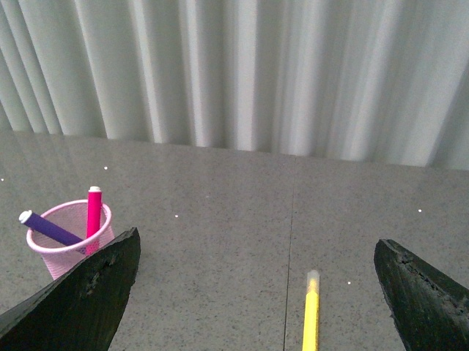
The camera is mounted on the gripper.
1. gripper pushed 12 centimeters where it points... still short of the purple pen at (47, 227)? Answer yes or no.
Yes
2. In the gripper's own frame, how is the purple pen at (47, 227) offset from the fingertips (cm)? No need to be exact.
left: 21, down: 13 and forward: 17
